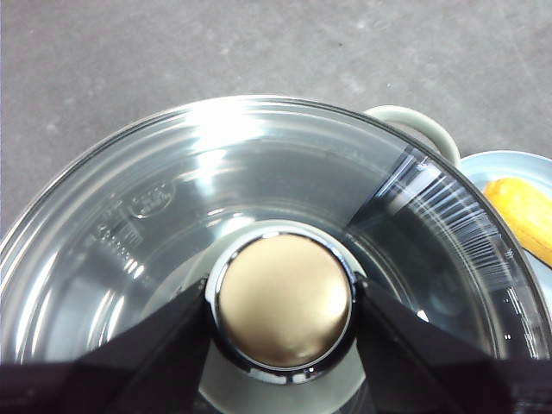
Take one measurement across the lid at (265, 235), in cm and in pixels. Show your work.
Real span ≈ 23.1 cm
Endpoints: (7, 235), (510, 235)
Span in the image = 510 - 7 = 503 px
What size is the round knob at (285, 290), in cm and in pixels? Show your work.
Real span ≈ 3.5 cm
Endpoints: (272, 367), (296, 235)
Span in the image = √((296 - 272)² + (367 - 235)²) = 134 px
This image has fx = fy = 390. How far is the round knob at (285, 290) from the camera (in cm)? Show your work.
Depth = focal length · real span / span in the image = 390 · 3.5 / 134 = 10.2 cm
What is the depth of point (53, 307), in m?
0.179
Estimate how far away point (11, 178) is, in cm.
33.5
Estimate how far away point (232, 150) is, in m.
0.209
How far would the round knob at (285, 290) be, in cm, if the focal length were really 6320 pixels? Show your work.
Depth = focal length · real span / span in the image = 6320 · 3.5 / 134 = 165.1 cm
